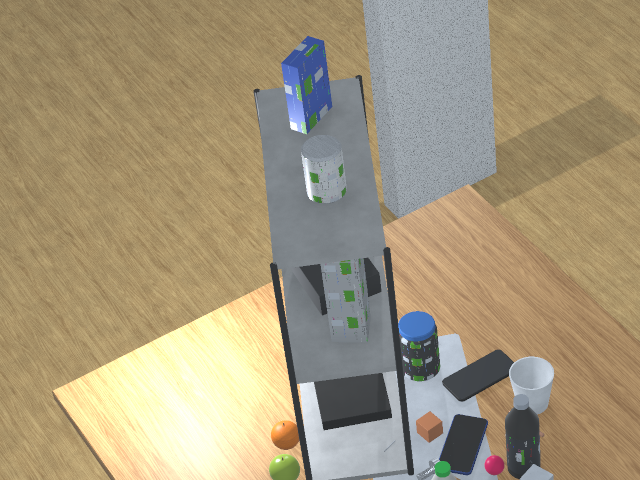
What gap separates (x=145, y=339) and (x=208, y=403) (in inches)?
45.27

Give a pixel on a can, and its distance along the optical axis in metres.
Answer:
(324,169), 3.347 metres

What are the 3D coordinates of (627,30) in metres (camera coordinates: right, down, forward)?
(0.963, -0.656, 5.814)

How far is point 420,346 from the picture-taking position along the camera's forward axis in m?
3.822

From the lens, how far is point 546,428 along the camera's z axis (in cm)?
377.4

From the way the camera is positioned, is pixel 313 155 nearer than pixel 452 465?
Yes

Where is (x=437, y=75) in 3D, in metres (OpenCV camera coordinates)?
(0.318, -0.445, 5.026)

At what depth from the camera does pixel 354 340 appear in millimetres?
3561

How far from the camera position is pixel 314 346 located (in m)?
3.569

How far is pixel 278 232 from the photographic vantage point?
3.365 metres

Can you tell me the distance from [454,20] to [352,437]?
1.545 metres

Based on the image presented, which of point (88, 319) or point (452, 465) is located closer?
point (452, 465)

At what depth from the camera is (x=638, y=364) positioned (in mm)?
3875

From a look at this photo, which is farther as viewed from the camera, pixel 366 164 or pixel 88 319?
pixel 88 319

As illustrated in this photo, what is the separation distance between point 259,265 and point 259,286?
0.276 ft

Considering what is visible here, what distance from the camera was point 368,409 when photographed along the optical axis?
3.807 meters

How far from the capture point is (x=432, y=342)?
3832mm

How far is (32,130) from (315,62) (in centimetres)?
242.3

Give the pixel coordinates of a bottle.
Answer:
[522,437]
